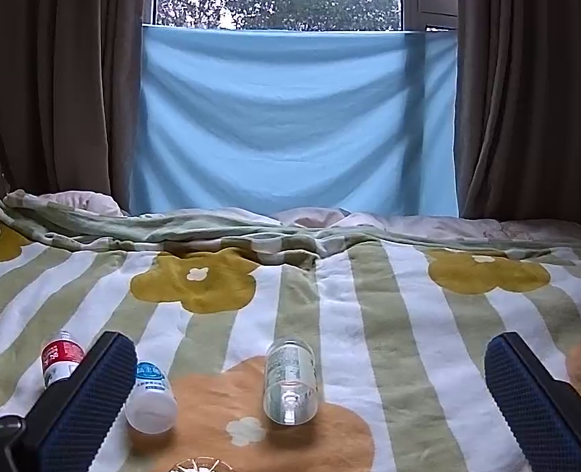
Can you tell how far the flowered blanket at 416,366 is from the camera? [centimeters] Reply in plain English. That's 52.2 centimetres.
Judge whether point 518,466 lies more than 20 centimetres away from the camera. yes
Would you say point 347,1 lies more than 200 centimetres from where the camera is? no
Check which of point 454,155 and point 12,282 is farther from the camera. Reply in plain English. I'd go with point 454,155.
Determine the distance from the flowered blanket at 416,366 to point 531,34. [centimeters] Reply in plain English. Around 88.1 centimetres, point to point.
